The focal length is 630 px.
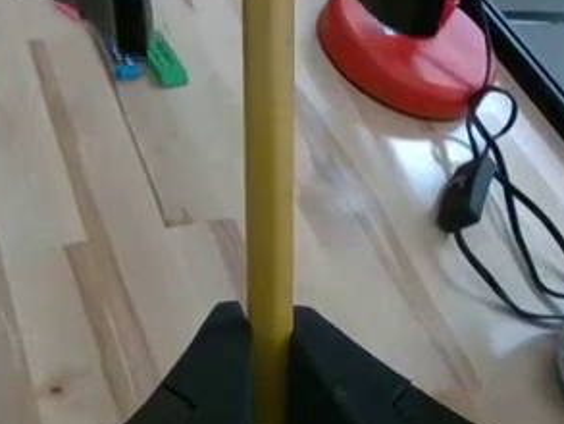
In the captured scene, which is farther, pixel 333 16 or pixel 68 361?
pixel 333 16

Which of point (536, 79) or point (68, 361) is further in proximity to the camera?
point (536, 79)

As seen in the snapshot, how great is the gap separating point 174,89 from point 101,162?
8.4cm

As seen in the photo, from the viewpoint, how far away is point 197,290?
0.32 m

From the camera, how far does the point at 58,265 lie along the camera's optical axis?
30.2 centimetres

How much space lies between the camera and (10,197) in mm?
314

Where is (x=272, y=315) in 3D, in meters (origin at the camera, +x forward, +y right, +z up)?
(0.093, -0.002, -0.015)

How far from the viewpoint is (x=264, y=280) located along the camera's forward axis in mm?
93

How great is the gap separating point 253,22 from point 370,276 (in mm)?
300

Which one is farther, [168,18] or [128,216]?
[168,18]

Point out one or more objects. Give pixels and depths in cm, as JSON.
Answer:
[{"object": "yellow pencil", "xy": [268, 151], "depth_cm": 8.9}]

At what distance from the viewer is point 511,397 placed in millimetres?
358

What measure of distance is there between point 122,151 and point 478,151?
0.26m

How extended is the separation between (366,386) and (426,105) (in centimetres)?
42.2

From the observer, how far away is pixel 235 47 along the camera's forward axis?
0.46 m

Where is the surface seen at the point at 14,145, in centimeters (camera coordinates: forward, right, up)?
(33.5, -14.8, 3.7)

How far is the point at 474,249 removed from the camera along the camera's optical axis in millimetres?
421

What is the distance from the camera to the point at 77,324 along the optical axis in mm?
288
